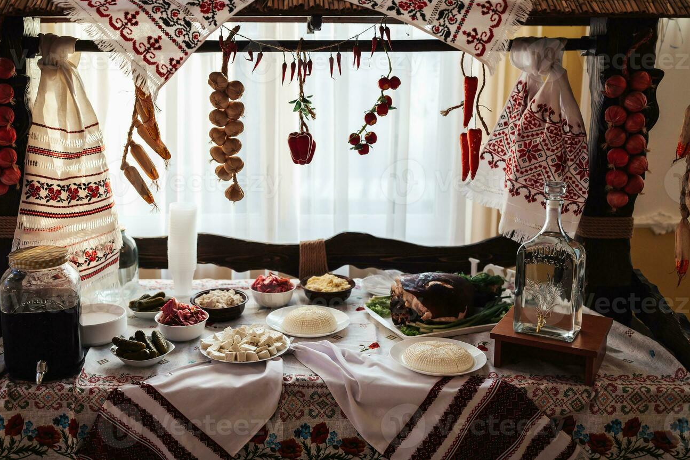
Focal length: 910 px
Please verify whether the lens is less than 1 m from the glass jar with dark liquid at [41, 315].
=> no
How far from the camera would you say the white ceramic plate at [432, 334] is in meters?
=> about 1.87 m
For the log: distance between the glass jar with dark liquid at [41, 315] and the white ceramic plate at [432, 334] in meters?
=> about 0.77 m
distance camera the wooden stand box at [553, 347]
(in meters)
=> about 1.68 m
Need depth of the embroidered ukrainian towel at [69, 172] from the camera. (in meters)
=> about 1.86 m
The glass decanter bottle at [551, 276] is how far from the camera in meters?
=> about 1.72 m
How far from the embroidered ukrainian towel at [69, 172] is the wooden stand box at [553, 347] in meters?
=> about 1.01 m
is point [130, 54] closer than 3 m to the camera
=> yes
